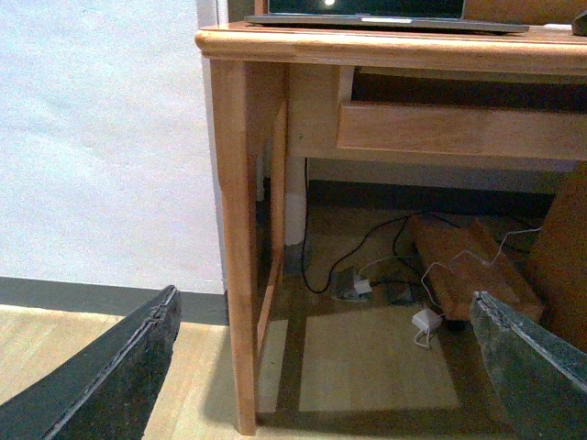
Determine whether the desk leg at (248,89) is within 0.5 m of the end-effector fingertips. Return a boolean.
true
